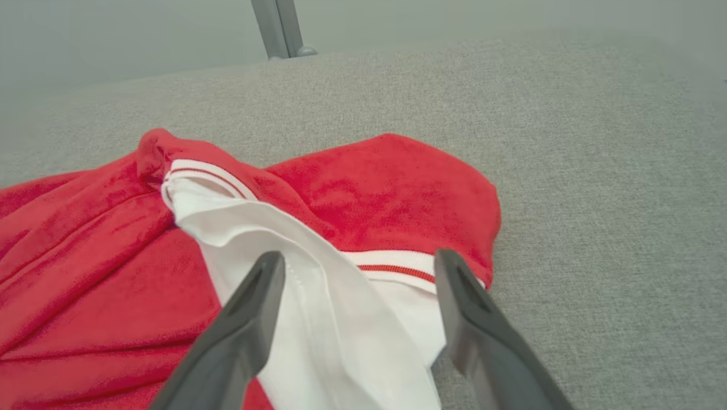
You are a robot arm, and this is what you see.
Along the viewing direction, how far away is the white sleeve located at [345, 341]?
Maybe 118 mm.

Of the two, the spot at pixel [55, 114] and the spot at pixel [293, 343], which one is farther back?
The farther one is the spot at pixel [55, 114].

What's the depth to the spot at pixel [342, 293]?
About 127 mm from the camera.

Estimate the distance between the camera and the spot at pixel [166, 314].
I'd estimate 149 mm.

